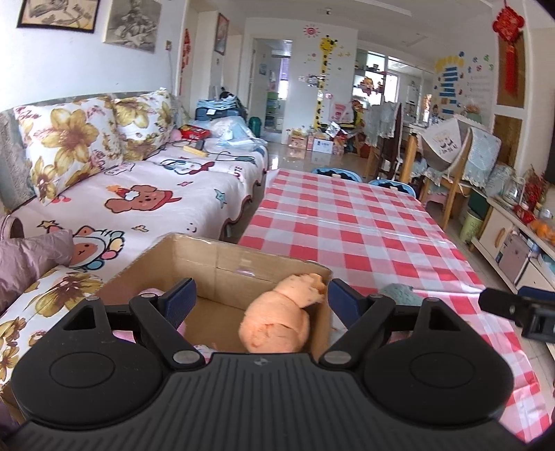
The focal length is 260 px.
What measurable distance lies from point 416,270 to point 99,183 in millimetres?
1061

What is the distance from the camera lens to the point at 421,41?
9.065ft

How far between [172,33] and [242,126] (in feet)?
3.407

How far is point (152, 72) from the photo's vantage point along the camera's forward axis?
5.044 feet

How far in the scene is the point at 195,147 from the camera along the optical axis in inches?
57.14

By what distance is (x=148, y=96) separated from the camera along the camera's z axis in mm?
1226

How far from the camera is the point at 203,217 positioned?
0.777 metres

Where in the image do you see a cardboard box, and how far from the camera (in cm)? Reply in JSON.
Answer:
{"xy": [222, 257], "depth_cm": 31.0}

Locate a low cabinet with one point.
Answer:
(513, 239)

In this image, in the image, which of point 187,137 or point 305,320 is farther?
point 187,137

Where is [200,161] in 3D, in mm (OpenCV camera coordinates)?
(-334, -309, 1314)

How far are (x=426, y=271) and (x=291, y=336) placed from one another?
38.5cm

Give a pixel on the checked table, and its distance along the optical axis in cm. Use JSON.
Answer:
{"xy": [347, 222], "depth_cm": 62.9}

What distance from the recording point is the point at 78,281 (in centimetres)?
33.4

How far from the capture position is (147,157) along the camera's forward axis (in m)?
1.256

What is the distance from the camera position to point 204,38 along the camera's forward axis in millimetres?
2367

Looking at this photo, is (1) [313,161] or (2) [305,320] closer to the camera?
(2) [305,320]

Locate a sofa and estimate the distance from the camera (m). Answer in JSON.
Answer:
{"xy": [139, 194], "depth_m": 0.875}

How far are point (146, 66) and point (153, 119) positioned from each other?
2.125ft

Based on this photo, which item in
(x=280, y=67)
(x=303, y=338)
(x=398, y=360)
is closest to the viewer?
(x=398, y=360)

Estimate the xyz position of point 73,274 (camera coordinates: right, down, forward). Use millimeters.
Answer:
(-334, 96, 356)

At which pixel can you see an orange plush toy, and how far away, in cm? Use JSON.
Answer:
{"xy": [278, 319], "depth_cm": 24.1}
